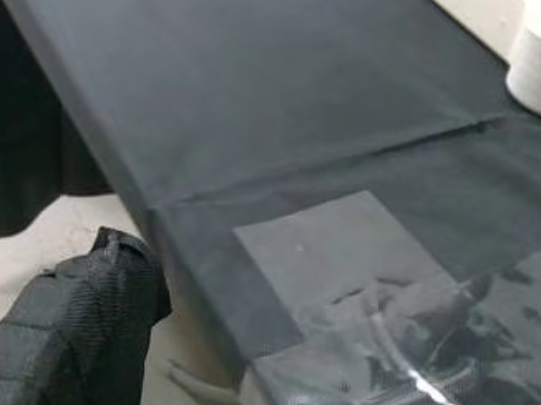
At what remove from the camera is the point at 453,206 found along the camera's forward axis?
8.96 inches

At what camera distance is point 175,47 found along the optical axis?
28.8 cm

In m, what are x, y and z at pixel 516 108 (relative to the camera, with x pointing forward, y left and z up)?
(0.284, -0.108, 0.041)

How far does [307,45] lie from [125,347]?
0.776ft

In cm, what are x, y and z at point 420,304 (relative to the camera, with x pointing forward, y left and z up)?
(19.2, -4.3, -3.0)

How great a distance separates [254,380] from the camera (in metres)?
0.172

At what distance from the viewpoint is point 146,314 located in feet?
0.318

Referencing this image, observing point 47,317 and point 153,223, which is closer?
point 47,317

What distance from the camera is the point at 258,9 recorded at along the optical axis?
327 millimetres

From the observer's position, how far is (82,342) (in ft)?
0.251

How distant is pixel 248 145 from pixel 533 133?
0.121 meters

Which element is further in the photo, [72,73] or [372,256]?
[72,73]

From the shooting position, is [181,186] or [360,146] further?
[360,146]

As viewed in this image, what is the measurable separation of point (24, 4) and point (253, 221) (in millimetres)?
173

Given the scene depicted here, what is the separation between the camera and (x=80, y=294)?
0.081 meters

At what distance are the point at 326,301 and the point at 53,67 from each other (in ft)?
0.532

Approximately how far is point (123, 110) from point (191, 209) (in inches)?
2.31

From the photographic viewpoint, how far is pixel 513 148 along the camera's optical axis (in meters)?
0.259

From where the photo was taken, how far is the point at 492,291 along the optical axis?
0.653ft

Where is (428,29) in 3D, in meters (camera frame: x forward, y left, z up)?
(0.338, -0.082, 0.089)

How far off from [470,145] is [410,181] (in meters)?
0.039

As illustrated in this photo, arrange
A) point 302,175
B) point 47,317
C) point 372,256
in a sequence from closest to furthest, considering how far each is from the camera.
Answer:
1. point 47,317
2. point 372,256
3. point 302,175

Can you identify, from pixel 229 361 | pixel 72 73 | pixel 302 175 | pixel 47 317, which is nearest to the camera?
pixel 47 317
